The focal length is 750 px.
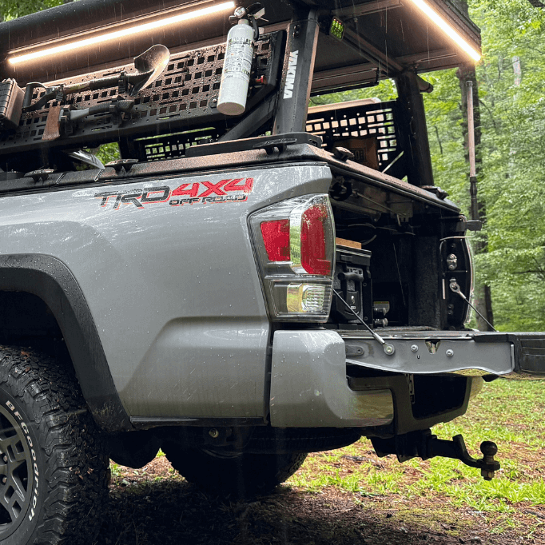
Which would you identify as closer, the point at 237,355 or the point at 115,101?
the point at 237,355

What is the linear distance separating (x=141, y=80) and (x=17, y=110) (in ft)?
2.47

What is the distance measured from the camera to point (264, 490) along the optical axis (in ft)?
15.4

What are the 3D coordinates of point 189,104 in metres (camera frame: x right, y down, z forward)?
(-0.39, -0.79, 3.48)

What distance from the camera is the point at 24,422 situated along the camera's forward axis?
307cm

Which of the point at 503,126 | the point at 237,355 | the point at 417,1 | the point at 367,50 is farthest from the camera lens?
the point at 503,126

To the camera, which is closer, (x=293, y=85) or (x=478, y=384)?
(x=293, y=85)

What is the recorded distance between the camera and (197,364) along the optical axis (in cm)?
280

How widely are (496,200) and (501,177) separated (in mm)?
724

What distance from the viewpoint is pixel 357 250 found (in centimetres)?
363

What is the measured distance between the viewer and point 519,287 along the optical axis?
17.1 meters

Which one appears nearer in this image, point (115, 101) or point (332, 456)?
point (115, 101)

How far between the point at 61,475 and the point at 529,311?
17357mm

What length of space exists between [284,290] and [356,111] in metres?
2.16

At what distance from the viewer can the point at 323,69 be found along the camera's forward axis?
441 cm

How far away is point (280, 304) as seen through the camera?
2.69 metres

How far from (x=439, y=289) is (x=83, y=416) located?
208 centimetres

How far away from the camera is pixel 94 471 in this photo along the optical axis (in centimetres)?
309

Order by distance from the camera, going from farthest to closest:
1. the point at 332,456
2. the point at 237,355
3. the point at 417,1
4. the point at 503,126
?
1. the point at 503,126
2. the point at 332,456
3. the point at 417,1
4. the point at 237,355

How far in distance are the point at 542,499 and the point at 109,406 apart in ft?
10.7

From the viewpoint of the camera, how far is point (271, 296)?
2703 mm

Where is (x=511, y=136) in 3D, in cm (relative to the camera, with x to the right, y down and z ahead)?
(477, -273, 1524)

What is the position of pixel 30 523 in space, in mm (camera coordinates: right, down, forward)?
(-980, 1018, 3011)
